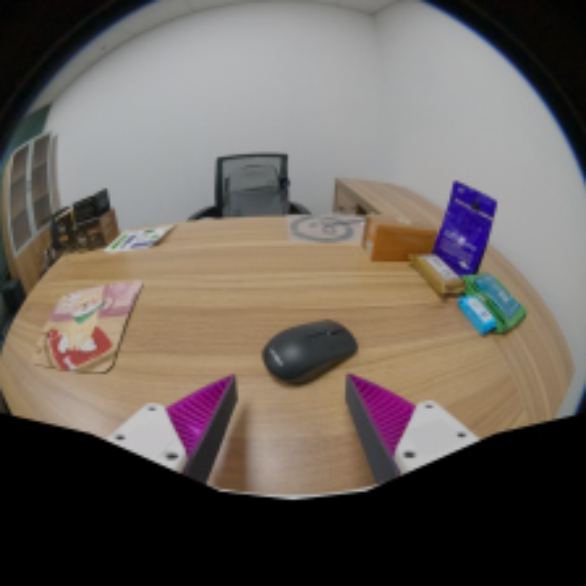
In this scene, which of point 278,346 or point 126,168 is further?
point 126,168

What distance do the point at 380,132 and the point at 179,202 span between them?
1666mm

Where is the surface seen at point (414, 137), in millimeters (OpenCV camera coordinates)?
(737, -940, 995)

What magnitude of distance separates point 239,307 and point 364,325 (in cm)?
17.4

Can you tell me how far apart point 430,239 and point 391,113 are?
1472mm

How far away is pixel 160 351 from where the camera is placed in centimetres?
24.3

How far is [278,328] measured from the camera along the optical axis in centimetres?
28.7

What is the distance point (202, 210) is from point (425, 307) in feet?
3.787

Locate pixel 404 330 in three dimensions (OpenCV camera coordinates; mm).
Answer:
(152, 54, 286)

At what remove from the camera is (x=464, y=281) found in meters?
0.349

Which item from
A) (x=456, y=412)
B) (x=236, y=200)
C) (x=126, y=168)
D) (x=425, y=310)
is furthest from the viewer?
(x=126, y=168)

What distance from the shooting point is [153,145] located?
48.21 inches

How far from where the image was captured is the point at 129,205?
148.6 cm

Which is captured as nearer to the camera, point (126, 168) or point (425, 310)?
point (425, 310)

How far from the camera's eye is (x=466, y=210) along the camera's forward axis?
13.87 inches

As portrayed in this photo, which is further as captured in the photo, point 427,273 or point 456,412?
point 427,273

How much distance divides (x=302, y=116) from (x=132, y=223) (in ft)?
5.438

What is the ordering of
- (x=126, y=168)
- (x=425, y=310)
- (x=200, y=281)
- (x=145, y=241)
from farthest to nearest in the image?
(x=126, y=168)
(x=145, y=241)
(x=200, y=281)
(x=425, y=310)

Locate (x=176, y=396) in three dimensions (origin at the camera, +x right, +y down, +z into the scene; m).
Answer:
(-0.123, 0.110, 0.199)

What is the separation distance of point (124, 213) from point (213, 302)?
1.960m

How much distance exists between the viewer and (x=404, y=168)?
121.5cm

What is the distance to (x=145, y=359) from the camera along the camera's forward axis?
0.230m

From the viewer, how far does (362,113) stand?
1231 mm
